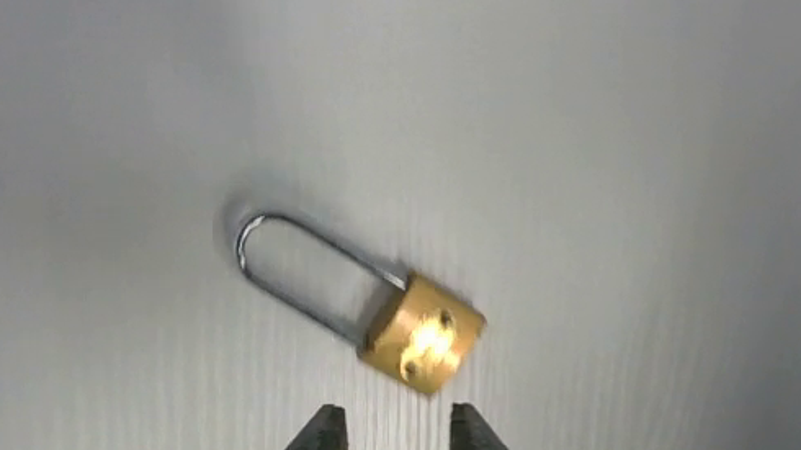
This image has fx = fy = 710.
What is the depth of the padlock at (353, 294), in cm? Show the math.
Physical size ≈ 7.4 cm
Endpoints: (239, 225), (461, 359)
Size in the image = √((461 − 239)² + (359 − 225)²) = 259 px
Depth = focal length × physical size / size in the image = 710 × 7.4 / 259 = 20.3 cm
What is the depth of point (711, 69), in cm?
20.8
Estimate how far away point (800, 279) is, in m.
0.236
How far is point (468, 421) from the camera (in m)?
0.134
